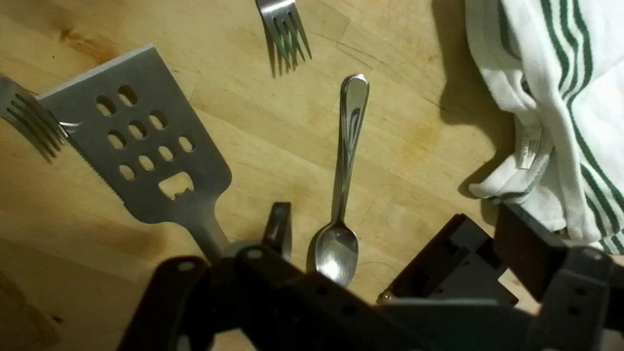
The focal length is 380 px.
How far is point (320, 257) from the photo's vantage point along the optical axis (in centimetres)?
33.7

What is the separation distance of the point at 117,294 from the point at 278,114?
0.702 feet

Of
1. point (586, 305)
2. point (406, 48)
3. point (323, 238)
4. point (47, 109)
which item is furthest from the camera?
point (323, 238)

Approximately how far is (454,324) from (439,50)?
277mm

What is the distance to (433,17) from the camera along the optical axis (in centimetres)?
30.8

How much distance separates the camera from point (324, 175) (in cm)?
33.5

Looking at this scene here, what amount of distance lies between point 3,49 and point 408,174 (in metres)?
0.324

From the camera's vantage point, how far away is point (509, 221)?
0.146m

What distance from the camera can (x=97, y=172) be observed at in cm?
30.1

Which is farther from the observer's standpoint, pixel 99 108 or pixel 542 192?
pixel 542 192

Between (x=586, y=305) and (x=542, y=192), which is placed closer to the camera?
(x=586, y=305)

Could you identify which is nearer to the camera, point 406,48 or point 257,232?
point 406,48

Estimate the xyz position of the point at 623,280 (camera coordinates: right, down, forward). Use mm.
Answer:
(91, 31, 110)

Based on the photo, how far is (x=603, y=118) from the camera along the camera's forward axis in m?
0.326

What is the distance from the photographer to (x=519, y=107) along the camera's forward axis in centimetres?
28.9

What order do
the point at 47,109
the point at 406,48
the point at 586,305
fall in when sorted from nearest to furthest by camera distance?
the point at 586,305, the point at 47,109, the point at 406,48

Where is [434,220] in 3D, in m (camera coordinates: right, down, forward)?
(0.118, 0.043, 0.364)

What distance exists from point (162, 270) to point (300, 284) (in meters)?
0.041

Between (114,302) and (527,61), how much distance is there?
39.0 centimetres

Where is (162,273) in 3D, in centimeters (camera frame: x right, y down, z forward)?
(-4.1, 2.7, 10.5)

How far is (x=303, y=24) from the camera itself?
11.68 inches

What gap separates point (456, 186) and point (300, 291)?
0.989 feet

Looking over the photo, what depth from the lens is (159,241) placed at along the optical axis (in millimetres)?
332
